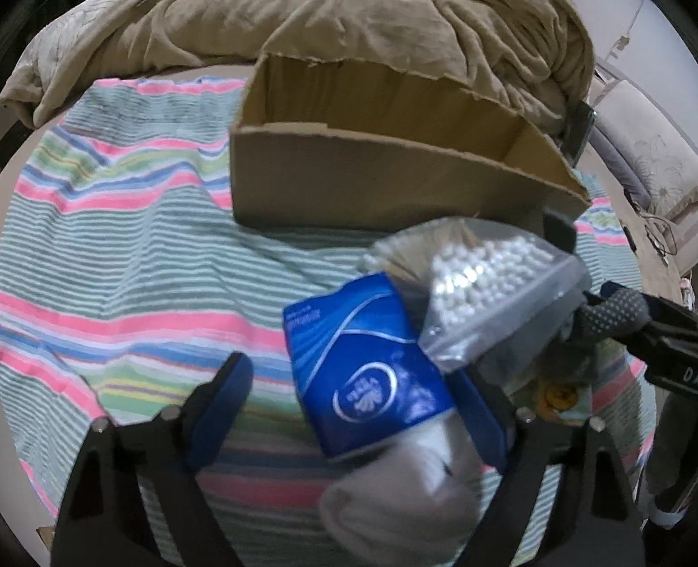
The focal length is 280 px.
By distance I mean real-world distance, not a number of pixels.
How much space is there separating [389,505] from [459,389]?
0.161 feet

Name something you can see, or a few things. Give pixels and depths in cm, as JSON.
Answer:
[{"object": "blue tissue pack", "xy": [371, 367], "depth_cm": 10.2}, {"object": "grey-white sock", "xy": [394, 503], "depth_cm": 6.4}]

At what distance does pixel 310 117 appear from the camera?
0.196 m

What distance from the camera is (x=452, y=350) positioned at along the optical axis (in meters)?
0.085

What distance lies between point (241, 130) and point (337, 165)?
44 mm

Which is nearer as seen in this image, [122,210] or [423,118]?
[122,210]

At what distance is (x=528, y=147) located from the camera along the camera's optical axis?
21.0 centimetres

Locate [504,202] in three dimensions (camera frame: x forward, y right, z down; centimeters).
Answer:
(14.2, 9.3, -4.9)

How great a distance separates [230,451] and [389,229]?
14.3 centimetres

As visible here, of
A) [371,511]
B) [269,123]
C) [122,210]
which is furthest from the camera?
[269,123]

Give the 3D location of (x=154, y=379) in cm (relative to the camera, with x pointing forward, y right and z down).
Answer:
(9.3, -8.4, 4.2)

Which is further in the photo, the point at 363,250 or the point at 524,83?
the point at 524,83

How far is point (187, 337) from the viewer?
0.359 ft

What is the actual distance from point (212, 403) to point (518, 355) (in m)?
0.123

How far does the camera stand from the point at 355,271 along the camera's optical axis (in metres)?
0.152

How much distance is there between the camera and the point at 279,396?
4.46 inches

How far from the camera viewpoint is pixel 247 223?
0.466 ft

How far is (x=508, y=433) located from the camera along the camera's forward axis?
2.39 inches
